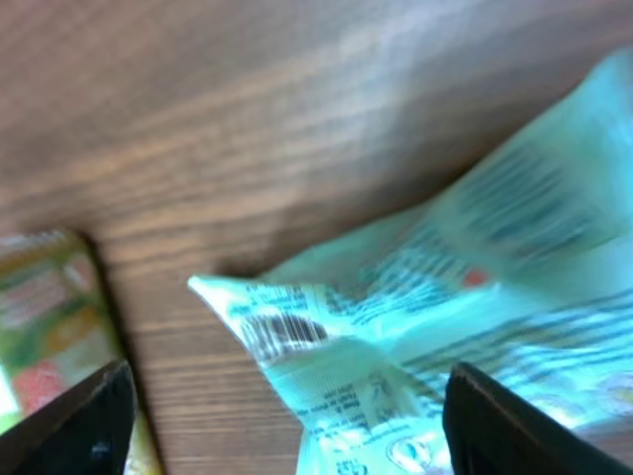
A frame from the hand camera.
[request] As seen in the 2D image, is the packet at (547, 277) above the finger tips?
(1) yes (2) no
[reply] 1
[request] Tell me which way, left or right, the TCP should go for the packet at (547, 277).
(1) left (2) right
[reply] 2
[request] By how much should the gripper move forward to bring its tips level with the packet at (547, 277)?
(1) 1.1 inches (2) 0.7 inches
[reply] 2
